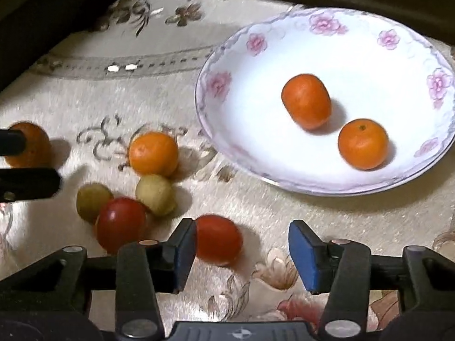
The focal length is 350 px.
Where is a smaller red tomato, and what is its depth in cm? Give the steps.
Pixel: (219, 237)
Opposite edges: (219, 216), (219, 265)
Span in the image = 265 - 216 = 49 px
Actual span ≈ 2.6 cm
Distance from the camera = focal length · actual span / span in the image = 350 · 2.6 / 49 = 18.6 cm
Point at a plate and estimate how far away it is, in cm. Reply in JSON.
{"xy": [380, 70], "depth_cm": 25.0}
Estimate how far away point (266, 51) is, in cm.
27.4
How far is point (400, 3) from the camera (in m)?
0.277
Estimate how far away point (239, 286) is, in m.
0.174
